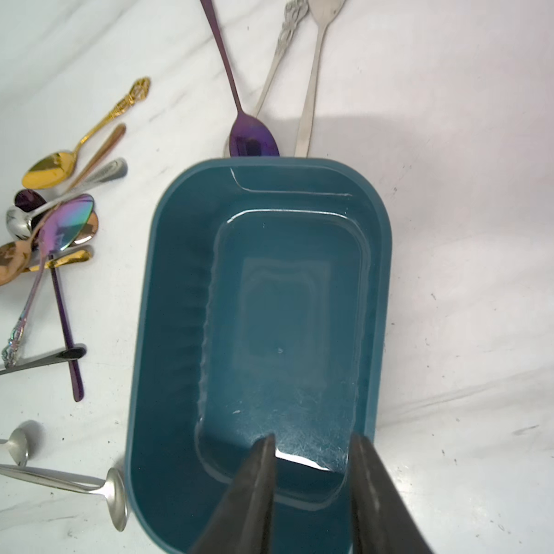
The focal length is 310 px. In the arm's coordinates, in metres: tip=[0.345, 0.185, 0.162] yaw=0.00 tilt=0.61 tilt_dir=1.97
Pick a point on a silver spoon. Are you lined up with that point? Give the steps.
Silver spoon: at (112, 489)
Going straight down, the gripper lands at: (361, 369)
Error right in the image ~ -0.240 m
Error up in the image ~ -0.122 m
Image right, in the arm's axes = (cos(yaw), sin(yaw)) = (cos(0.00), sin(0.00)) = (1.000, 0.000)
Image up, in the arm's axes = (-sin(yaw), cos(yaw)) = (0.000, 1.000)
Move = error right * image right + error up * image up = -0.240 * (1.000, 0.000) + (-0.122) * (0.000, 1.000) = (-0.240, -0.122) m
New position = tip + move = (0.345, 0.185) + (-0.240, -0.122) = (0.105, 0.063) m
Distance to move = sqrt((-0.240)**2 + (-0.122)**2) = 0.269 m
Lined up (within 0.02 m)? 0.269 >= 0.02, so no
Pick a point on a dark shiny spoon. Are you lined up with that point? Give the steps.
Dark shiny spoon: at (250, 141)
Going straight down, the gripper lands at: (361, 369)
Error right in the image ~ -0.087 m
Error up in the image ~ 0.167 m
Image right, in the arm's axes = (cos(yaw), sin(yaw)) = (cos(0.00), sin(0.00)) = (1.000, 0.000)
Image up, in the arm's axes = (-sin(yaw), cos(yaw)) = (0.000, 1.000)
Move = error right * image right + error up * image up = -0.087 * (1.000, 0.000) + 0.167 * (0.000, 1.000) = (-0.087, 0.167) m
New position = tip + move = (0.345, 0.185) + (-0.087, 0.167) = (0.258, 0.352) m
Distance to move = sqrt((-0.087)**2 + 0.167**2) = 0.188 m
Lined up (within 0.02 m)? 0.188 >= 0.02, so no
